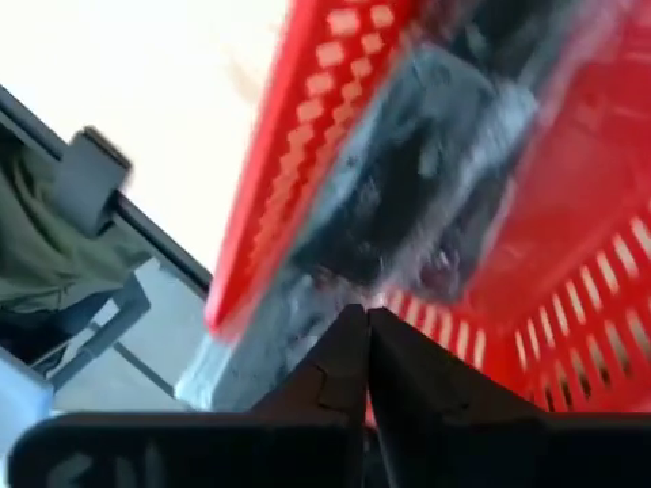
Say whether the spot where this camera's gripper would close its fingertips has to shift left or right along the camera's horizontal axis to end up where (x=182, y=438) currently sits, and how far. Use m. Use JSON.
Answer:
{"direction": "left", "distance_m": 0.020}

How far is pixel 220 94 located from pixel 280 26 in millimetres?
36

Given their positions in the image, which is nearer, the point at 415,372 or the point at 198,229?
the point at 415,372

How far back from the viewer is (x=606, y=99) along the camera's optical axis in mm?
131

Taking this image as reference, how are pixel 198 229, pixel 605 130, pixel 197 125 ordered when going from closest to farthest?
pixel 605 130 → pixel 197 125 → pixel 198 229

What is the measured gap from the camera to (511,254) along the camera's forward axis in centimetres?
16.8

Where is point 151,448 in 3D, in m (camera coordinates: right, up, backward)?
(-0.014, -0.017, -0.036)

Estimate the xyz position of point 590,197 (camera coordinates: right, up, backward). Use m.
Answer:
(0.088, 0.016, -0.148)

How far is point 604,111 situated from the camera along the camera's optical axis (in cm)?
13.4

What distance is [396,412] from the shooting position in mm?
78

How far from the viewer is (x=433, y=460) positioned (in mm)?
60

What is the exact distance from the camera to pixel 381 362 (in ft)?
0.28

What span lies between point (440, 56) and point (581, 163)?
0.189 ft

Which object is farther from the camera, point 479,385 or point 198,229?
point 198,229

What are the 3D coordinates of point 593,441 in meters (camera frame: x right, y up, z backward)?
(0.022, -0.016, -0.036)

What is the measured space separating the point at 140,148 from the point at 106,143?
0.02 meters

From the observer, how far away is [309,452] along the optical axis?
0.04m

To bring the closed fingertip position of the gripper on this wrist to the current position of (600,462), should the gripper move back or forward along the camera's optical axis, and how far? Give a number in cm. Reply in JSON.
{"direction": "back", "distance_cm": 7.2}

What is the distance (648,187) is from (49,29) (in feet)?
0.73

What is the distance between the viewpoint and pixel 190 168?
19.2cm

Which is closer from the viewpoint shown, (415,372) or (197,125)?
(415,372)

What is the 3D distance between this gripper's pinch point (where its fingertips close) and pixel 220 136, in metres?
0.11

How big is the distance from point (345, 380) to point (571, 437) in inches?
1.44

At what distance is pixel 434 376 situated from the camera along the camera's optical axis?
0.07 metres

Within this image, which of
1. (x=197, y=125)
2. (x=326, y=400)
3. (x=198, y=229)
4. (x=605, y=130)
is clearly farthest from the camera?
(x=198, y=229)

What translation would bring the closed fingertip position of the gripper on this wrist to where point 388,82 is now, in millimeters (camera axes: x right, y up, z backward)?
(11, 69, -28)

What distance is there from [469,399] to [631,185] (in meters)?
0.12
